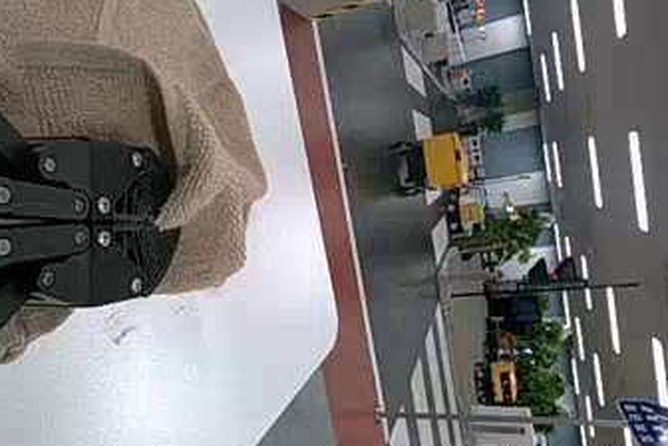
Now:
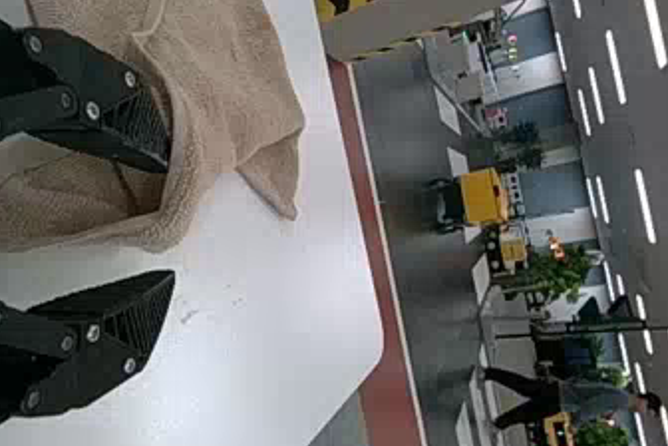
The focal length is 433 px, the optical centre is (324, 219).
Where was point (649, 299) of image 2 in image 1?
[592, 260]
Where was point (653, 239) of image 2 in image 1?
[599, 205]
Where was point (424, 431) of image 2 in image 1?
[380, 384]
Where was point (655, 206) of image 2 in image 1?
[604, 172]
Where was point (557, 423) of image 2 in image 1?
[503, 373]
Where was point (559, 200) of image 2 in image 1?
[517, 163]
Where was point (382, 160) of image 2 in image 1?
[347, 120]
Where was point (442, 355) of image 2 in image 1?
[401, 313]
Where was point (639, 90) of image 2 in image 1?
[598, 59]
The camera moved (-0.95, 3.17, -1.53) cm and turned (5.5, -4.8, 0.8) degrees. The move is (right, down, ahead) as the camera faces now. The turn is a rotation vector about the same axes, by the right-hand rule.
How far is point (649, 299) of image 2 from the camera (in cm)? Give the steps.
Same point in image 1: (592, 260)
Lens distortion: small
With the camera's turn undone = (592, 260) rotated by (-5.5, 4.8, -0.8) degrees = (650, 302)
Shift in y = 302 - 299 = 3 px, too small to triangulate
Depth ≈ 833.8 cm
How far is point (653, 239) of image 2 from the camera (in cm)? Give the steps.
Same point in image 1: (599, 205)
Lens distortion: small
With the camera's turn undone = (599, 205) rotated by (-5.5, 4.8, -0.8) degrees = (653, 243)
Shift in y = 243 - 239 = 4 px, too small to triangulate
Depth ≈ 718.6 cm
